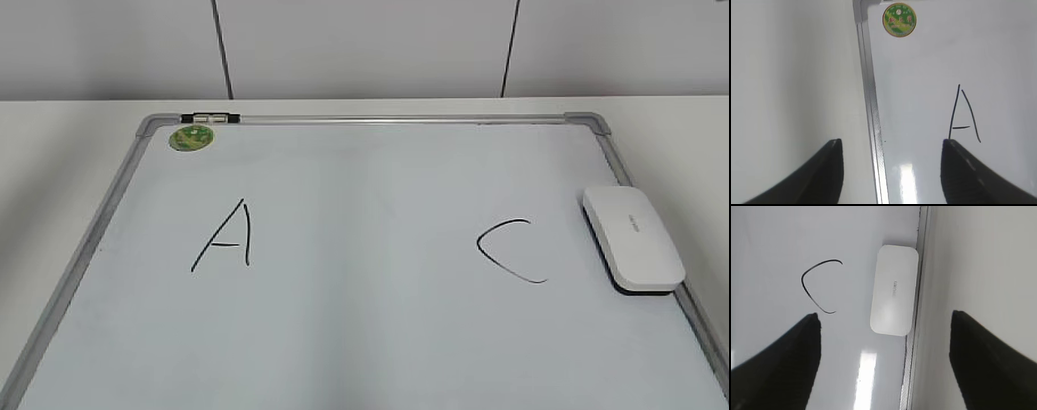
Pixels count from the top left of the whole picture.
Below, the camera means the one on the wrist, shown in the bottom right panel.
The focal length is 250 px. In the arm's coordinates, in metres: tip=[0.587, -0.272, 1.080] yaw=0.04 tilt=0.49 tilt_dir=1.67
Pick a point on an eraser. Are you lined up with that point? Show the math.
Eraser: pixel (894, 291)
Going straight down, the gripper lands at: (886, 304)
Error right in the picture ≈ 0.013 m
Error up in the picture ≈ 0.022 m
Picture right, in the arm's axes = (cos(yaw), sin(yaw)) = (cos(0.04), sin(0.04)) = (0.999, 0.040)
Picture up, in the arm's axes = (-sin(yaw), cos(yaw)) = (-0.040, 0.999)
Move = error right * picture right + error up * picture up = 0.013 * (0.999, 0.040) + 0.022 * (-0.040, 0.999) = (0.012, 0.022) m
Goal = tip + move = (0.587, -0.272) + (0.012, 0.022) = (0.599, -0.250) m
Length of the move = sqrt(0.012^2 + 0.022^2) = 0.025 m
Lined up (within 0.02 m)? 0.025 >= 0.02, so no
